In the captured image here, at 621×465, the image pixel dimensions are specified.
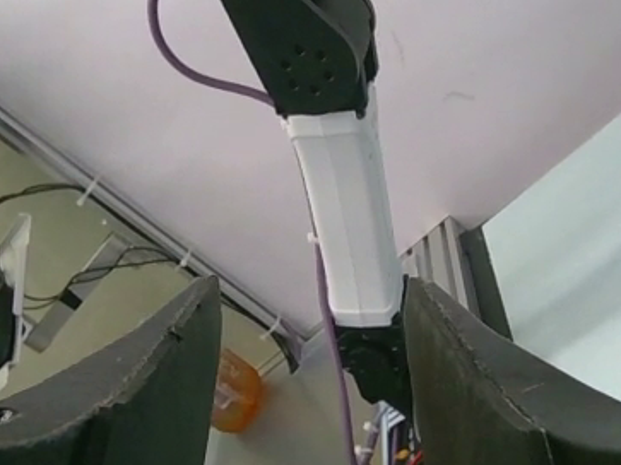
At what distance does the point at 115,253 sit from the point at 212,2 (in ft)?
1.233

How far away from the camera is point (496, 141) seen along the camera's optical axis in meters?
0.815

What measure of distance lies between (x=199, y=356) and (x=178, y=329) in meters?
0.012

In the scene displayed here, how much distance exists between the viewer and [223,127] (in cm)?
83.7

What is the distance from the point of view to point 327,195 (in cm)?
48.4

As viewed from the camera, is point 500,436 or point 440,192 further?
point 440,192

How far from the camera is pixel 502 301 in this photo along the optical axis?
0.675 m

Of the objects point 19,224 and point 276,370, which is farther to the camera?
point 276,370

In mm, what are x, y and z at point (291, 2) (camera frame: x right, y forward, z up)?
(-11, 389, 135)

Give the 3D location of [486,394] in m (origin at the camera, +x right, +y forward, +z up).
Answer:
(0.022, 0.082, -0.020)

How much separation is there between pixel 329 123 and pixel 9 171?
2.064ft

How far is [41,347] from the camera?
3.161 ft

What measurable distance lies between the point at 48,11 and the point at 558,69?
60.2 cm

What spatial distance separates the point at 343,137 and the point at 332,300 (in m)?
0.151

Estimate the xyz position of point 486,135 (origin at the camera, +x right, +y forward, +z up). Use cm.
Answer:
(21.6, 81.4, 11.9)

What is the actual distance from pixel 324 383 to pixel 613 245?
0.413 m

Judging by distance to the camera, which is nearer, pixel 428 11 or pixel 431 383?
pixel 431 383

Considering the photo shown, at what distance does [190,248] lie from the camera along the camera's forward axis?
943 mm

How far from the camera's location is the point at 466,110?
800 mm

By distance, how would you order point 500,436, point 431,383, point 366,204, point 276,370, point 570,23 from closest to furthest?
1. point 500,436
2. point 431,383
3. point 366,204
4. point 570,23
5. point 276,370

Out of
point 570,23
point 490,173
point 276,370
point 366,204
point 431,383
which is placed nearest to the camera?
point 431,383

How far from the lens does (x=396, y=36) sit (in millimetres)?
765

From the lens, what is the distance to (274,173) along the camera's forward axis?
0.864 metres
